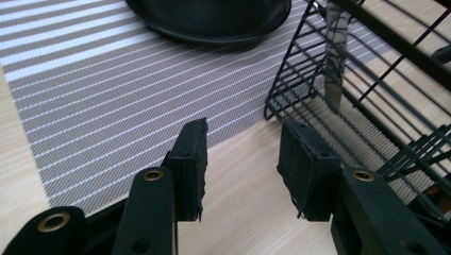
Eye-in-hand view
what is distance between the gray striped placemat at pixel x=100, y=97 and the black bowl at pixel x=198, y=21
Roughly 145 millimeters.

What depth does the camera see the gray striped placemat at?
Roughly 217 millimeters.

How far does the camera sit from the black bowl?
Roughly 279 millimeters.

